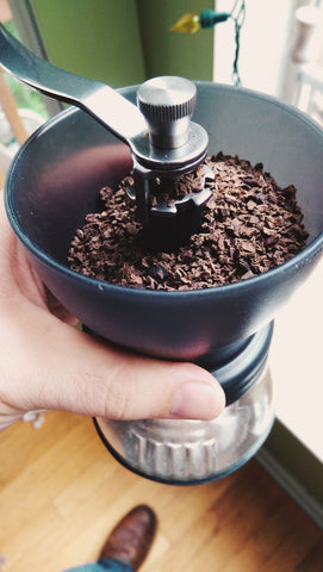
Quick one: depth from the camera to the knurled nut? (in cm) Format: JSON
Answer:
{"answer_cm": 22.7}
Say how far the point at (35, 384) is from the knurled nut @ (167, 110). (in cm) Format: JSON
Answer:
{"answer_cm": 13.5}
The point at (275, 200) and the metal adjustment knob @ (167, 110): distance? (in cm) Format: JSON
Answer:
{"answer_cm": 7.2}
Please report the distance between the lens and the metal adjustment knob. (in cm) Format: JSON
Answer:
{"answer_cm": 22.7}
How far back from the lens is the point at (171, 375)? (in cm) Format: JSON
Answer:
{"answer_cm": 26.2}
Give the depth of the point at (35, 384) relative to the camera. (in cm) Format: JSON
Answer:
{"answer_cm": 29.8}
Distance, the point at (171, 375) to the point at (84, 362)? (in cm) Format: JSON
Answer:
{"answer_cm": 3.8}
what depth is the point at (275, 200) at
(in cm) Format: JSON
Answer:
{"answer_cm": 27.8}
